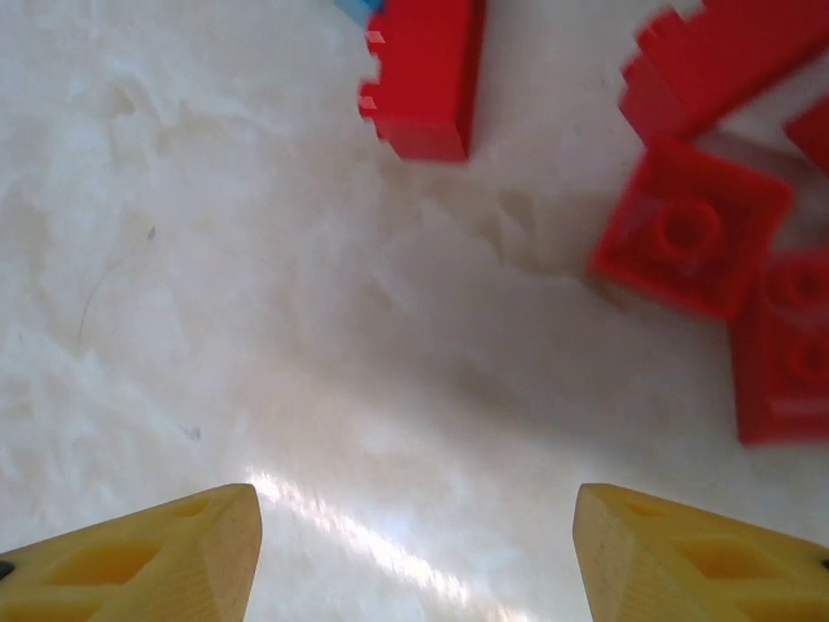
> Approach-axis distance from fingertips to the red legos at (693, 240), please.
4.1 centimeters
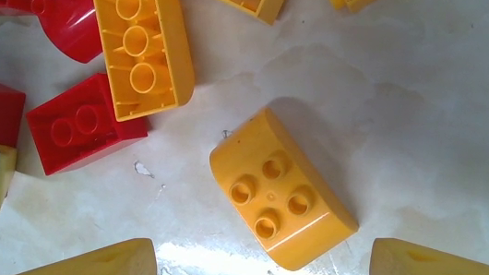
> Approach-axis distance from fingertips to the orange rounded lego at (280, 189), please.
4.3 centimeters
